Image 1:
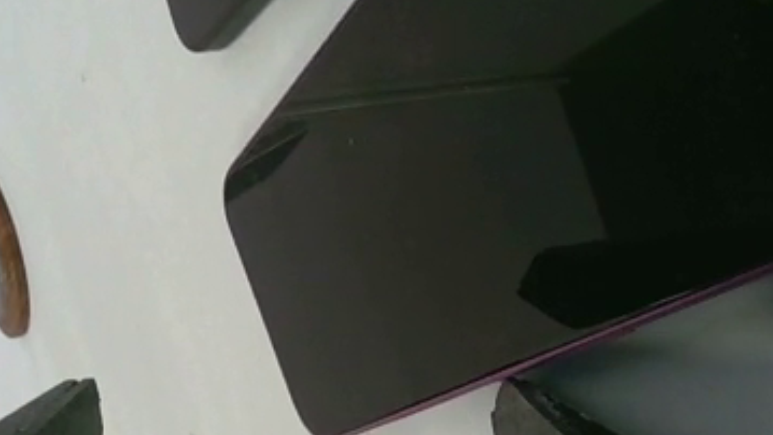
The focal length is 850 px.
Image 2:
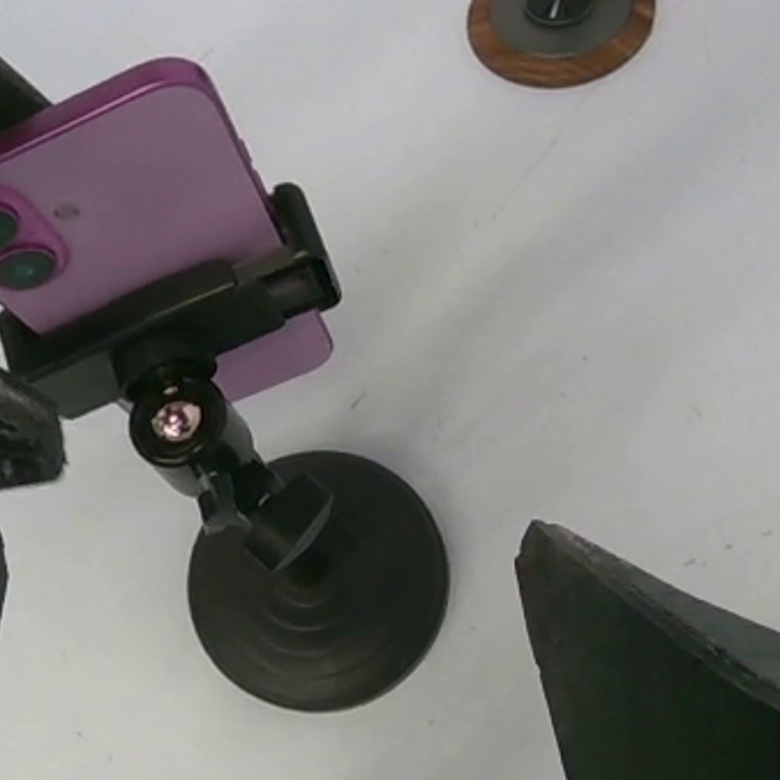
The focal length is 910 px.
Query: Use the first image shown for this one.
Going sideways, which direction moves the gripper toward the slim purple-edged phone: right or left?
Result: Right
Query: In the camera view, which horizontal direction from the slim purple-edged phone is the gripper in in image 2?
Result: Right
